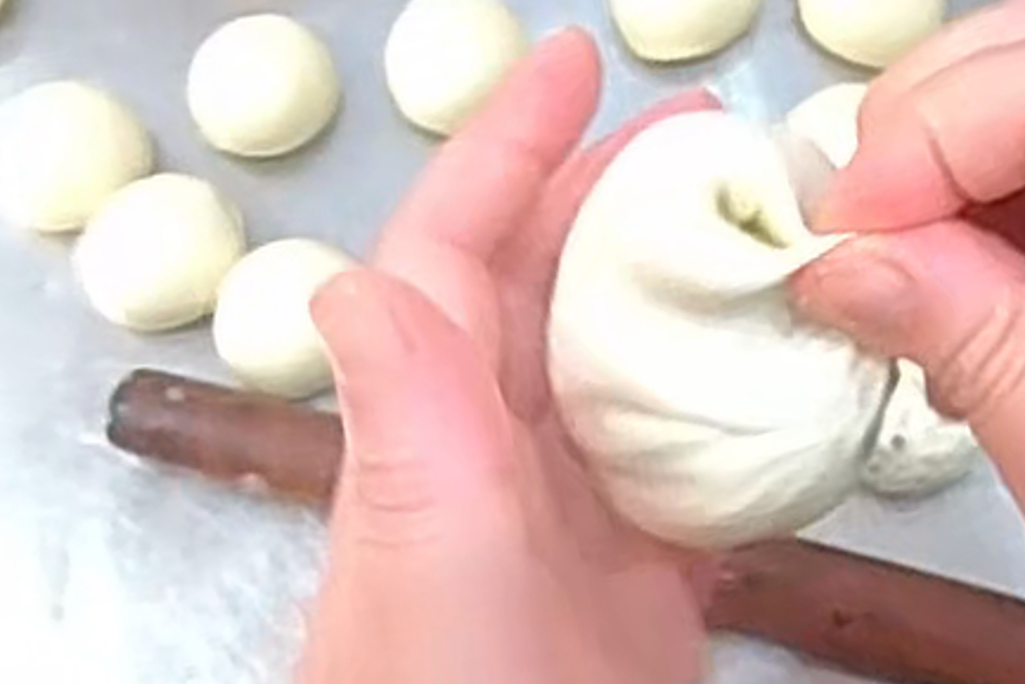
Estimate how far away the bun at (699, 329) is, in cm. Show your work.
Opposite edges: (718, 109), (718, 553)
Physical size ≈ 5.7 cm
Size in the image = 553 - 109 = 444 px
Focal length ≈ 1660 px
Depth = focal length × physical size / size in the image = 1660 × 5.7 / 444 = 21.3 cm
